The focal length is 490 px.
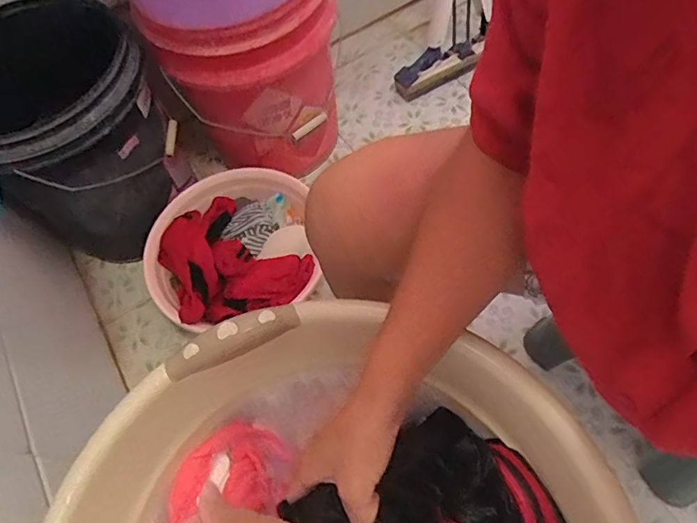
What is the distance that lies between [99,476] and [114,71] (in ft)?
1.811

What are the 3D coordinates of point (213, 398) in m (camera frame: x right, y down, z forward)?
(-0.125, 0.128, 0.452)

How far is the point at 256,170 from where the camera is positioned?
928mm

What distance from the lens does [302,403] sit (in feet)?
1.549

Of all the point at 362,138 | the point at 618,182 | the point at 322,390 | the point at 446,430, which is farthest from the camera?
the point at 362,138

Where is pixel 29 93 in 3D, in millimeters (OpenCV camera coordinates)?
(-658, -347, 1004)

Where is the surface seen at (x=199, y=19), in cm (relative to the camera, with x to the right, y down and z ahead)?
(-20.1, -32.6, 65.5)

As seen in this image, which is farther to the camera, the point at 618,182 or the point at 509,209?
the point at 509,209

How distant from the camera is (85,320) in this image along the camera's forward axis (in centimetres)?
87.4

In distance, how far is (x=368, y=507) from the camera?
13.56 inches

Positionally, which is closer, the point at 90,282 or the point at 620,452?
the point at 620,452

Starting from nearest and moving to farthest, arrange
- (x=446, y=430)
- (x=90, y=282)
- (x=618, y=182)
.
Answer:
(x=618, y=182), (x=446, y=430), (x=90, y=282)

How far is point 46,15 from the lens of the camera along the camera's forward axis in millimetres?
851

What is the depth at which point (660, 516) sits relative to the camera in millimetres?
696

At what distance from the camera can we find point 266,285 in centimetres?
79.0

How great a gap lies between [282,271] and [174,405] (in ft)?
1.245

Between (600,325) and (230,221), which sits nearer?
(600,325)

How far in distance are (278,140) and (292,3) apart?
0.933 ft

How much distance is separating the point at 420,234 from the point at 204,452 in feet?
0.941

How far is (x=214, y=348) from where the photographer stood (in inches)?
16.02

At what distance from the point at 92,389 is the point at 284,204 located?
0.464m

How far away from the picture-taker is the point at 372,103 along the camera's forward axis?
3.687 feet

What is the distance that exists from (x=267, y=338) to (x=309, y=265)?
16.56 inches
